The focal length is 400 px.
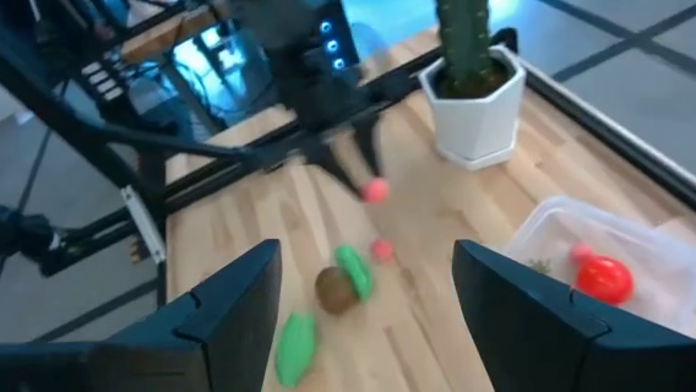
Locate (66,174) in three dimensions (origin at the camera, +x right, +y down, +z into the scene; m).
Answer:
(-2.059, -0.157, 2.861)

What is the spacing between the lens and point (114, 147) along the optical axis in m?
0.724

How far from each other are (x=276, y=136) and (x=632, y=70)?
1.766 metres

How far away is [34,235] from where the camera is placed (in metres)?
0.752

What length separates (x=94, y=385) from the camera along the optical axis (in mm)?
35

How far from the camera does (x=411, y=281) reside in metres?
0.551

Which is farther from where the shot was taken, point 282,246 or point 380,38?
point 380,38

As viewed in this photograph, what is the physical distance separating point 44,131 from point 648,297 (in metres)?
4.369

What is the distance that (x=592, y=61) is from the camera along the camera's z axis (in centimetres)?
189.1

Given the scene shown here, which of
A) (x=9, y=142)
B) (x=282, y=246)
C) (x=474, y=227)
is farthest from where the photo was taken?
(x=9, y=142)

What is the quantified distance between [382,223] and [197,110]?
1.455m

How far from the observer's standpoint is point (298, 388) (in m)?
0.507

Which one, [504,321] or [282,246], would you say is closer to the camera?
[504,321]

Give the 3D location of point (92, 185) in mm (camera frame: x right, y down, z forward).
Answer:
(-1722, -70, 2642)

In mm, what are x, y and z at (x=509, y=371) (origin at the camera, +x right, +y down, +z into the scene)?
(33, 36, 82)

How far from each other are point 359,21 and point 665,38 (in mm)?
1728

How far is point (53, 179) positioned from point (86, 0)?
1.808 m

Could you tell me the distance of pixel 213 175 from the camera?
82.0 cm

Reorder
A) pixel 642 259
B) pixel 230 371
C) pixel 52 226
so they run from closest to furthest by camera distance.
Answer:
pixel 230 371, pixel 642 259, pixel 52 226

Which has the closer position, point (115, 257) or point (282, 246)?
point (282, 246)

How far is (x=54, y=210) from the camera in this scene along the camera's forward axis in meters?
2.609

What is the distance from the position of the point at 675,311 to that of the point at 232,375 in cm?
52.5

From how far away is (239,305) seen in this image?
70 mm
